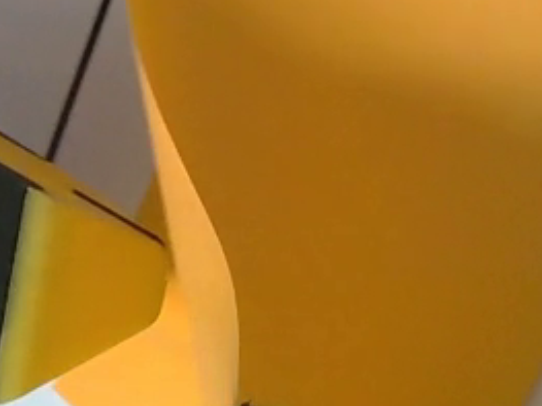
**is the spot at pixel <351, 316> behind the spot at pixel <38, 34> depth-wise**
no

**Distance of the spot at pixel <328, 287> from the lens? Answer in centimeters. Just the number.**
15.4

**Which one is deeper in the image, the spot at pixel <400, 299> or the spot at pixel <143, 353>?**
spot at pixel <143, 353>

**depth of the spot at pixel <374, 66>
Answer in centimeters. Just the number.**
16.0

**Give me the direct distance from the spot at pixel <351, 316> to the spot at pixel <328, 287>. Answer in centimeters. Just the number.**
0.7

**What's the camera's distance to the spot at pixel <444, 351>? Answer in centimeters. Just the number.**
14.4

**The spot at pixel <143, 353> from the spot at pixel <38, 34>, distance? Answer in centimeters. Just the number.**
9.9

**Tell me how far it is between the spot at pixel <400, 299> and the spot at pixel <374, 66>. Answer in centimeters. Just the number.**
4.6

